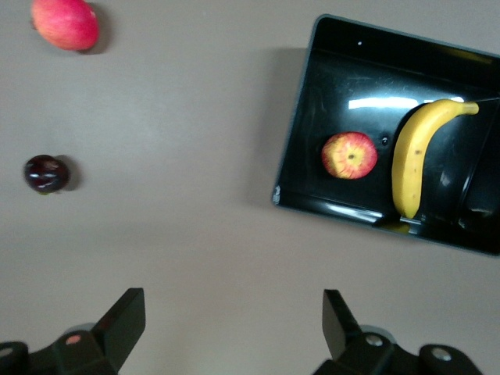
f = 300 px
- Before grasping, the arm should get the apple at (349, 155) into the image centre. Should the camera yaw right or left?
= right
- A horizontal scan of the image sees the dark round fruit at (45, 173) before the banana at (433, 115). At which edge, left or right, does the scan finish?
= right
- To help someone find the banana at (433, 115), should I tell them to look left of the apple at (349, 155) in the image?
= no
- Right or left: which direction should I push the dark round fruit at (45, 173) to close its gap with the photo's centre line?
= right
